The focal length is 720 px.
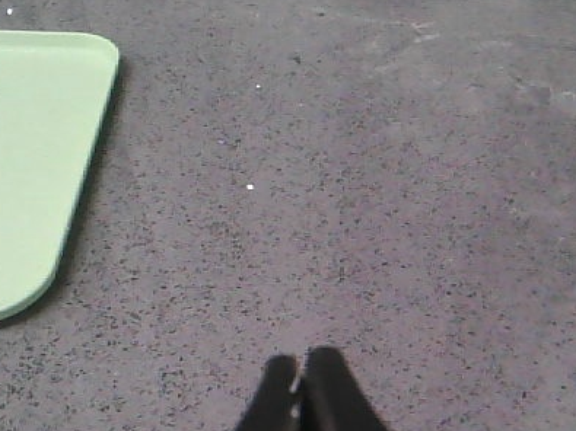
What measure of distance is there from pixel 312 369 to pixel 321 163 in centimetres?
35.0

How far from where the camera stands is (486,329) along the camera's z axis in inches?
14.11

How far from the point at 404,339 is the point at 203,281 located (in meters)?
0.11

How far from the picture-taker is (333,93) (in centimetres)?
51.1

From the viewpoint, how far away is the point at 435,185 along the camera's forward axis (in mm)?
438

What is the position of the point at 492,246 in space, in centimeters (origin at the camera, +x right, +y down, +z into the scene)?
(11.4, 1.8, 40.1)

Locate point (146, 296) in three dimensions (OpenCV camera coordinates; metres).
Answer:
(-0.072, 0.041, 0.370)

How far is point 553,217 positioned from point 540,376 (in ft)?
0.38

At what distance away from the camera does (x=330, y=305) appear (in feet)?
1.21

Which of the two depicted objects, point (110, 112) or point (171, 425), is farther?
point (110, 112)

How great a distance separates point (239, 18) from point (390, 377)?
14.06 inches

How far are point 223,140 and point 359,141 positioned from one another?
8.9 cm

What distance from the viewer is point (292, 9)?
60.1 cm

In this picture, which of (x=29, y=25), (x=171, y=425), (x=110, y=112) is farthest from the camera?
(x=29, y=25)

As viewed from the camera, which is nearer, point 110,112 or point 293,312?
point 293,312

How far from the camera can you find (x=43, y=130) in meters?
0.47

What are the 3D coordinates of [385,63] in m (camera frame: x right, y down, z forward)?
(0.074, -0.115, 0.542)

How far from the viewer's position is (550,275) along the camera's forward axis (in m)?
0.39

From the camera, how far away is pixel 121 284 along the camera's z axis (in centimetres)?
37.5

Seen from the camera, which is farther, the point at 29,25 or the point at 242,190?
the point at 29,25

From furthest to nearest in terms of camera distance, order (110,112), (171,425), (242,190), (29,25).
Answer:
(29,25) → (110,112) → (242,190) → (171,425)

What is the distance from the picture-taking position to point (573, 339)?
13.96 inches
